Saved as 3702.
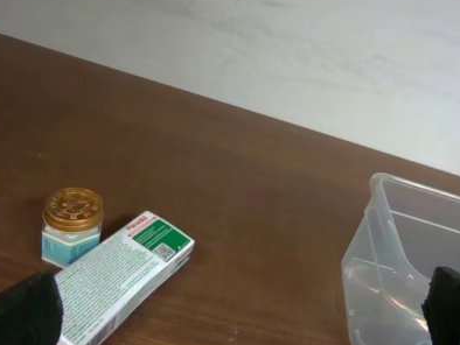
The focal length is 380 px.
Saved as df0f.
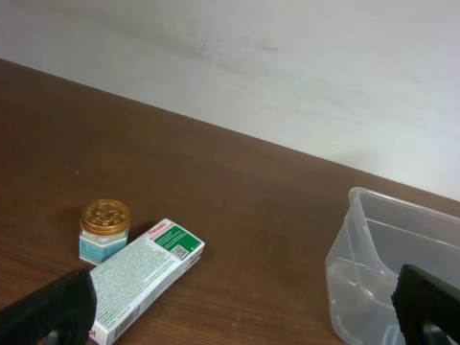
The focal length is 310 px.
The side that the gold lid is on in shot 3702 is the left.
